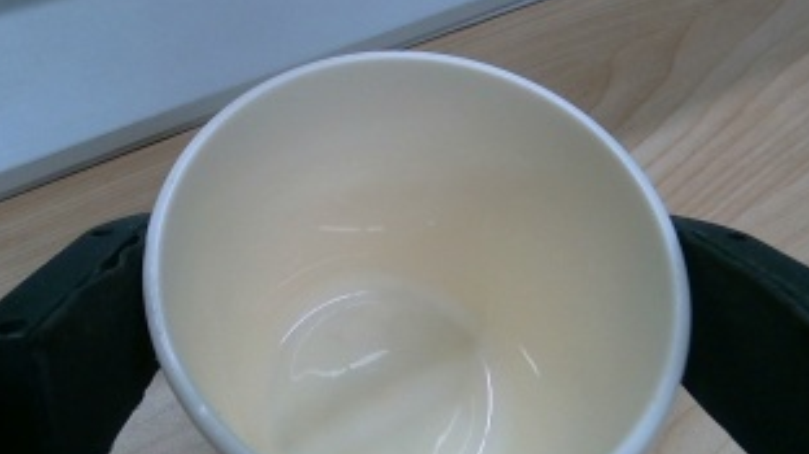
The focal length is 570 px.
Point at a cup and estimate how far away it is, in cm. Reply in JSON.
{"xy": [416, 284], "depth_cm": 13.1}
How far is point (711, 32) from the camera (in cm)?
25.7
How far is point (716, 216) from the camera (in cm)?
20.0
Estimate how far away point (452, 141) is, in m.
0.106
